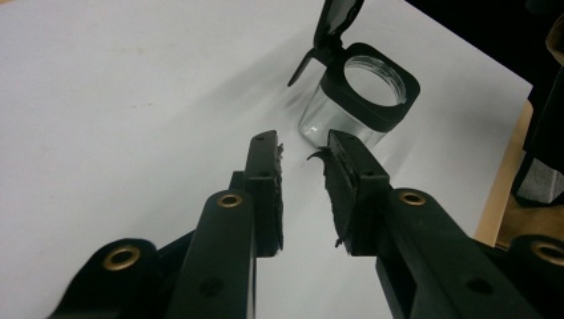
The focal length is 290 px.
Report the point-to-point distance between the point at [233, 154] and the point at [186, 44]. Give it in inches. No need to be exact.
Best guess: 6 in.
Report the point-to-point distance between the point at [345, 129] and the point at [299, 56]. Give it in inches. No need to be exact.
Best guess: 6 in.
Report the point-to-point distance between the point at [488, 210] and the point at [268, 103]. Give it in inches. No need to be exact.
Best guess: 11 in.
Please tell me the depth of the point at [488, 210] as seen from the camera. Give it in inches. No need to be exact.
About 12 in.
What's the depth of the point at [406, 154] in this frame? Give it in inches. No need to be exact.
13 in from the camera.
